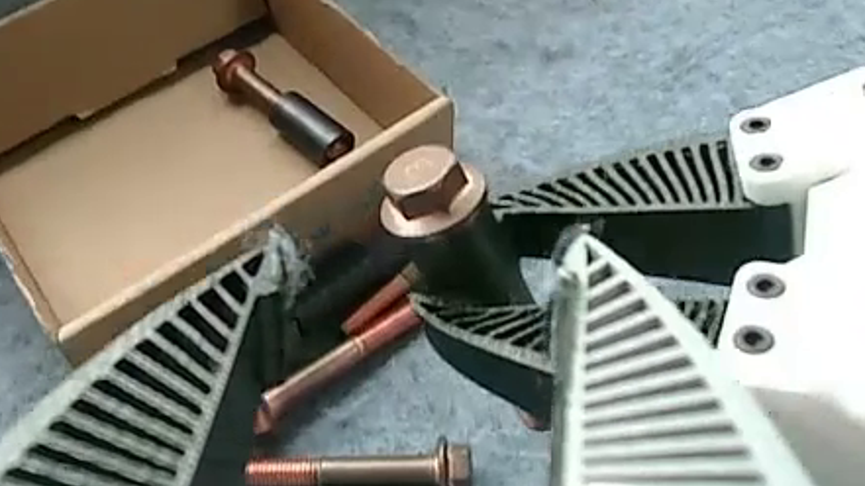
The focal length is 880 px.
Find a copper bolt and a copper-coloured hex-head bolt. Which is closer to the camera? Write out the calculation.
Copper bolt: pixel (399, 324), depth ~ 30.0 cm
Copper-coloured hex-head bolt: pixel (434, 193), depth ~ 16.1 cm
Depths: 16.1 < 30.0
Closer to the camera: copper-coloured hex-head bolt
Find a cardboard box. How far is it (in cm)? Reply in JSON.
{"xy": [89, 140], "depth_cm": 37.9}
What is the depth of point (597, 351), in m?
0.102
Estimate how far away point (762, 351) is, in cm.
12.8
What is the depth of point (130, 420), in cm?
9.0
